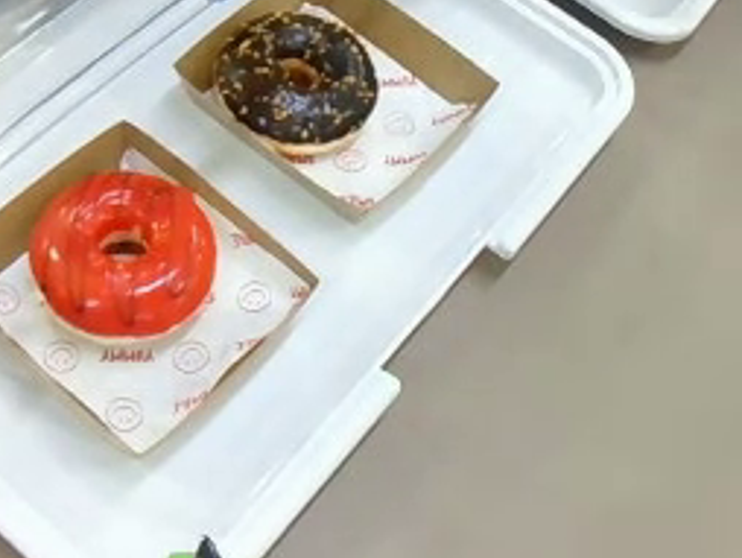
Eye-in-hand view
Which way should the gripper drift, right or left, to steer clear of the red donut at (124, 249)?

Right

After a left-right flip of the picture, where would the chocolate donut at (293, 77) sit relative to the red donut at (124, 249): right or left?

Left

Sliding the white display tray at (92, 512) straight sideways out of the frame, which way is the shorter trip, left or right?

Left

